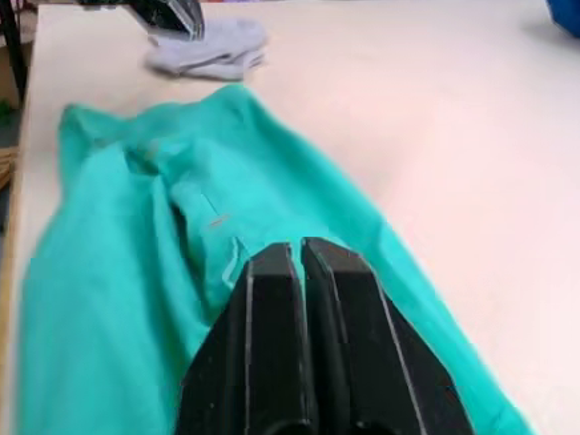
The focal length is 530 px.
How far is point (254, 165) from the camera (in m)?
0.331
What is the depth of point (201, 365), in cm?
6.8
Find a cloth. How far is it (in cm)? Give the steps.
Location: (228, 51)
Edges: (152, 49), (261, 49)
Size in the image = 261 - 152 = 109 px
Real size ~ 11.6 cm
Distance from the camera = focal length * real size / size in the image = 530 * 11.6 / 109 = 56.4 cm
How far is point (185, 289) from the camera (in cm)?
22.2
